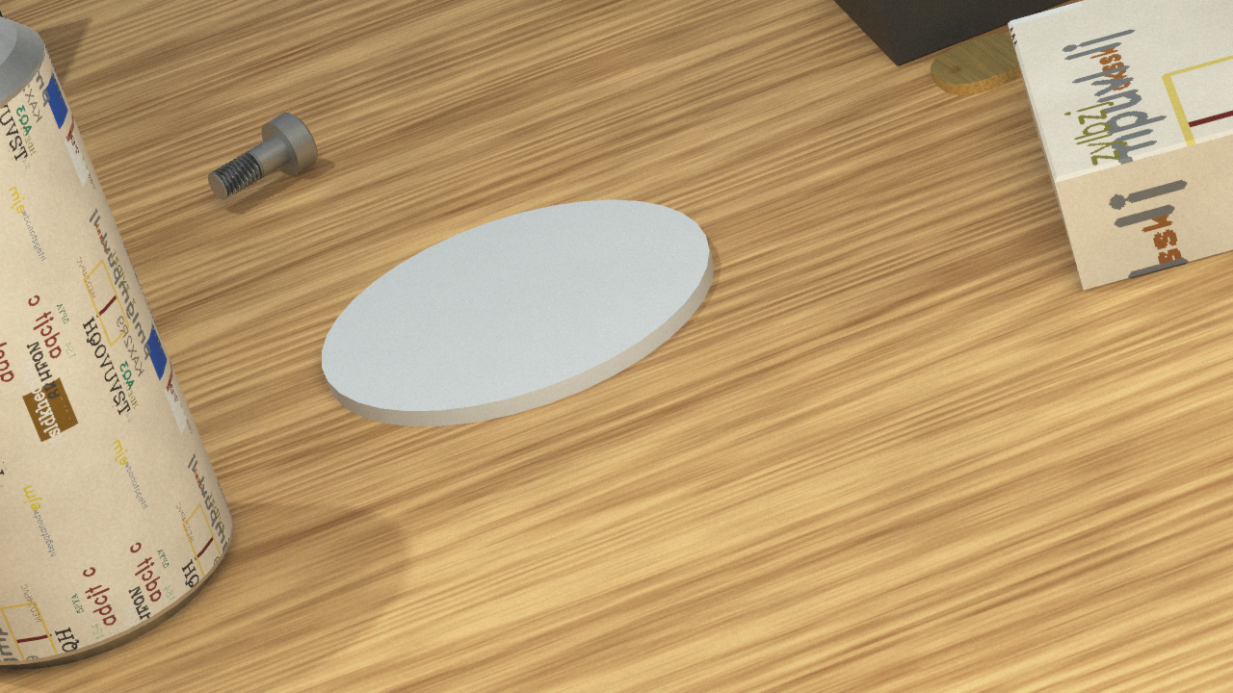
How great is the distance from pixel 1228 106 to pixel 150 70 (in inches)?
14.83

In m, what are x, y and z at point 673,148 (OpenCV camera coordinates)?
(0.014, -0.047, 0.917)

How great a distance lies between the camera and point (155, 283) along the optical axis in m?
0.937

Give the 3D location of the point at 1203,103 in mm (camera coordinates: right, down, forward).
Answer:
(122, -50, 793)

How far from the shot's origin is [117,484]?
0.769 m

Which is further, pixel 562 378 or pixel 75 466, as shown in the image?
pixel 562 378

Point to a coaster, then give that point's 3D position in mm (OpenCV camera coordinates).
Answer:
[517, 313], at (-22, -7, 855)

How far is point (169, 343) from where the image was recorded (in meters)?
0.905

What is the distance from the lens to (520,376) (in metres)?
0.828

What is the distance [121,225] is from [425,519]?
21.2cm

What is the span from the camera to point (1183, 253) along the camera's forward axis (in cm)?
79.1

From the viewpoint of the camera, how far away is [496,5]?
1.031 m

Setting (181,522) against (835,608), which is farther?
(181,522)

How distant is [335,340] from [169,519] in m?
0.102

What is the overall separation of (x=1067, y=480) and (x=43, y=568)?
20.6cm

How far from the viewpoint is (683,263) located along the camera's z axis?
33.57 inches

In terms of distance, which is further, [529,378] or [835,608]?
[529,378]

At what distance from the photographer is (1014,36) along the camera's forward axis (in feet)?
2.788
